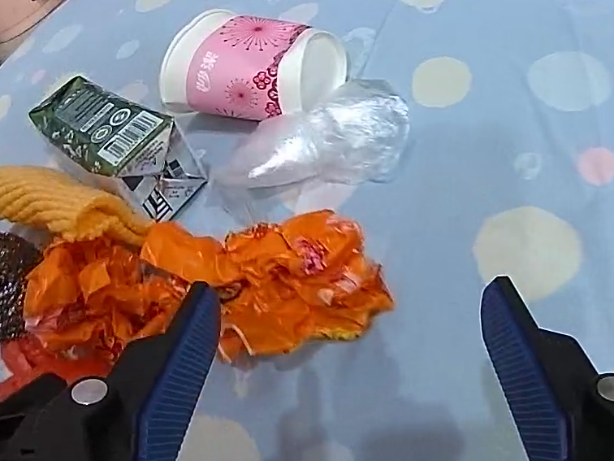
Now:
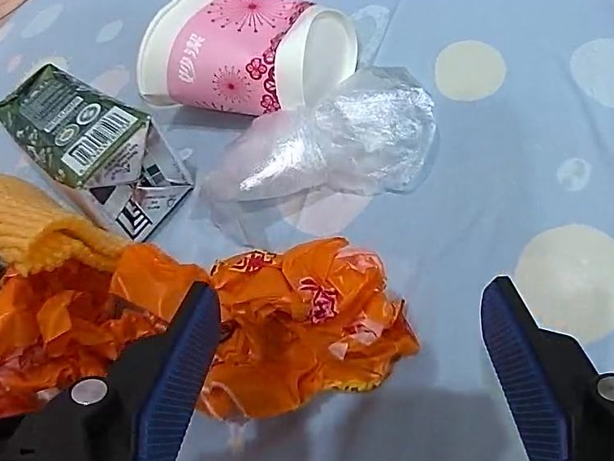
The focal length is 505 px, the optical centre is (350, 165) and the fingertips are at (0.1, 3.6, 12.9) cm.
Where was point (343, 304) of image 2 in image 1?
[329, 259]
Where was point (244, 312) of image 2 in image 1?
[252, 268]
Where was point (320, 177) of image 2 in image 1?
[314, 169]
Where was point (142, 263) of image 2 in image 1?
[166, 237]
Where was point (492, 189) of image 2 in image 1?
[457, 179]
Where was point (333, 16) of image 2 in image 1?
[326, 37]
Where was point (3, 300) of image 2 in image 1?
[49, 265]
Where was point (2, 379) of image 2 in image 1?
[41, 336]
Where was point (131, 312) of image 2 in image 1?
[156, 278]
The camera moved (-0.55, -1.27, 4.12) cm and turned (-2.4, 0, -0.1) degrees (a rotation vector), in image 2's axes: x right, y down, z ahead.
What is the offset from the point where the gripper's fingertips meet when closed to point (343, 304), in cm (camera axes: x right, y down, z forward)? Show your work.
Same point in image 1: (329, 259)
Lens distortion: small
With the camera's turn undone = (329, 259) rotated by (2.4, 0, 0.1) degrees = (329, 237)
Parallax in y = 237 - 304 = -67 px
Pixels from centre = 237 - 165 = 72 px
Depth = (focal length * move down - pixels from centre * move ahead) / parallax = (505 * (-1.27) - 72 * 4.12) / (-67) = (-641.35 - 296.64) / (-67) = -937.99 / (-67) = 14.0 cm
Right of the camera = (x - centre x) * depth / focal length = (343 - 350) * 14.0 / 505 = -0.2 cm
Down from the camera = (y - centre y) * depth / focal length = (304 - 165) * 14.0 / 505 = 3.9 cm
From the fingertips = (right, down, depth) - fingertips = (-0.2, 3.9, 14.0) - (0.1, 3.6, 12.9) = (-0.3, 0.3, 1.1) cm
If I closed now, would that point be between the fingertips? maybe
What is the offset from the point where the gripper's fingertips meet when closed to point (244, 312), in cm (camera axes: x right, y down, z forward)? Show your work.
Same point in image 1: (252, 268)
Lens distortion: small
With the camera's turn undone = (252, 268) rotated by (2.4, 0, 0.1) degrees = (253, 246)
Parallax in y = 246 - 312 = -66 px
Pixels from centre = 246 - 165 = 81 px
Depth = (focal length * move down - pixels from centre * move ahead) / parallax = (505 * (-1.27) - 81 * 4.12) / (-66) = (-641.35 - 333.72) / (-66) = -975.07 / (-66) = 14.8 cm
Right of the camera: about -3.3 cm
Down from the camera: about 4.5 cm
From the fingertips = (right, down, depth) - fingertips = (-3.3, 4.5, 14.8) - (0.1, 3.6, 12.9) = (-3.4, 0.9, 1.9) cm
If I closed now, would that point be between the fingertips? no
